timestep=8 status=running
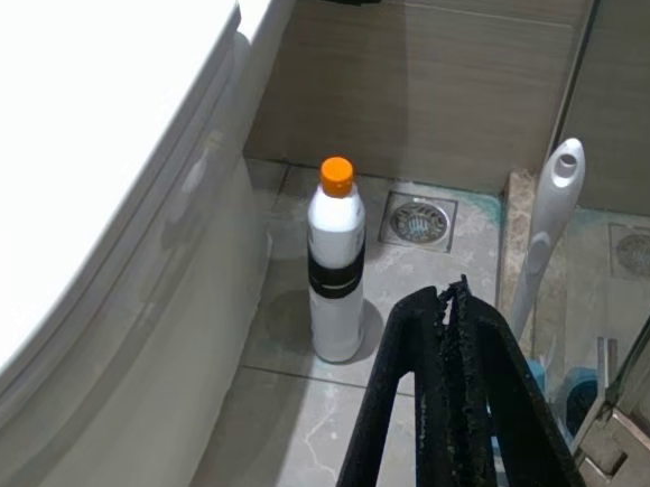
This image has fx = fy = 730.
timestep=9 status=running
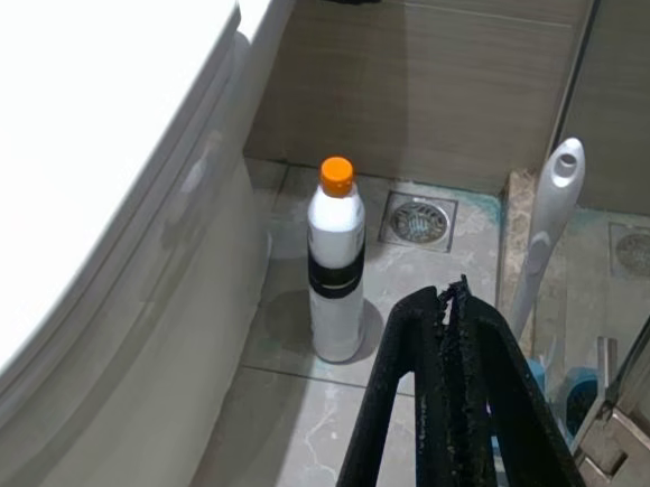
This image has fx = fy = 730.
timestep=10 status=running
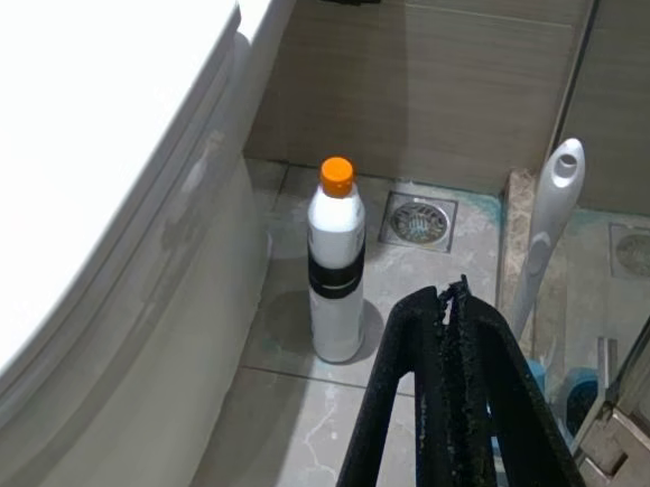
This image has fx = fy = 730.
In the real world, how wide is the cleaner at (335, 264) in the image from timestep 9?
2.2 inches
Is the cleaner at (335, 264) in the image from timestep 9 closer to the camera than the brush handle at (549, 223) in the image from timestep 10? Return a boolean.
false
